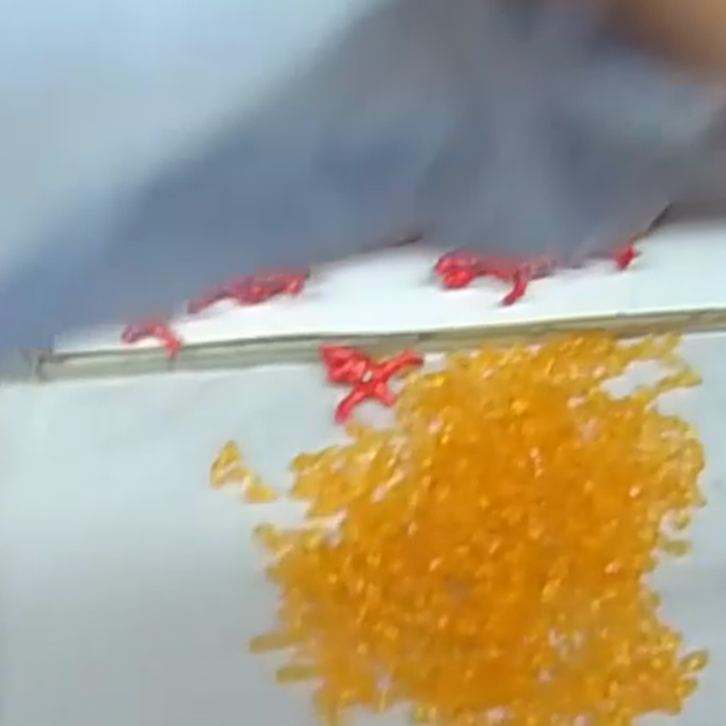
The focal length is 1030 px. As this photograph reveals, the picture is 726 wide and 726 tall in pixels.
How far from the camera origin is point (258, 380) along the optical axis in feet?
1.637

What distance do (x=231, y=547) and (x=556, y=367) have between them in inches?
6.95

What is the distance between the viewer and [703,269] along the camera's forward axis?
0.503 m

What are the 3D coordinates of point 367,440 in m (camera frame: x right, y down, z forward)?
(0.002, 0.037, 0.484)

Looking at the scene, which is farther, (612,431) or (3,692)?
(612,431)

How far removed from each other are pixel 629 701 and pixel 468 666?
0.218ft

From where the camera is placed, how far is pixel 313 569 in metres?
0.442

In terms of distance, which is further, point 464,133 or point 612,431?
point 612,431

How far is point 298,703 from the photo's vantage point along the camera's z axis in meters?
0.420

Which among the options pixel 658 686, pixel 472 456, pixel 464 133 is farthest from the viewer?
pixel 472 456

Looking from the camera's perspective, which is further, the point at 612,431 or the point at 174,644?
the point at 612,431

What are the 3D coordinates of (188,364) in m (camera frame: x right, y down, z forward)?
(-0.085, 0.001, 0.500)

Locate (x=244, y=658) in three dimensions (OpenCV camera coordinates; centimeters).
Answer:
(-5.0, 12.5, 43.2)

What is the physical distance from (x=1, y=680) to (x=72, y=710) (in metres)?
0.032

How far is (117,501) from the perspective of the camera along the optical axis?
462 mm

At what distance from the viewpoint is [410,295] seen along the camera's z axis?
20.06 inches

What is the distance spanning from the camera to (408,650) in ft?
1.388

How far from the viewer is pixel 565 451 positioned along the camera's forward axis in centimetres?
46.0

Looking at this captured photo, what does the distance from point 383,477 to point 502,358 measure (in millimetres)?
88

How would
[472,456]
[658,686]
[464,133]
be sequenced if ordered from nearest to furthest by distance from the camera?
[464,133], [658,686], [472,456]

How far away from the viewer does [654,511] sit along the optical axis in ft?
1.514

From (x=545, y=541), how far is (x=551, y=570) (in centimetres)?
1.3

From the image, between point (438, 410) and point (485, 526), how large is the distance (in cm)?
7.2
